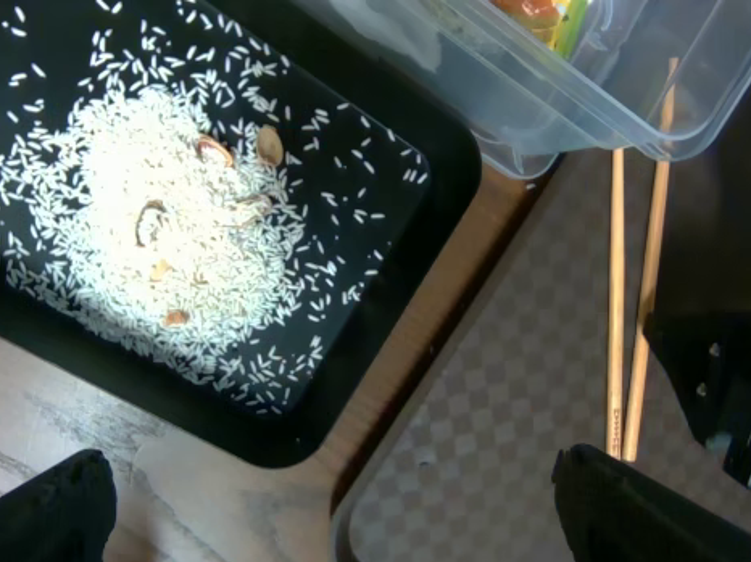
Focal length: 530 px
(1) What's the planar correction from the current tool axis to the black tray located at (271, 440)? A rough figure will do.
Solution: 3 cm to the left and 11 cm down
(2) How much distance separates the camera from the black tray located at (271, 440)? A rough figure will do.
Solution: 27 cm
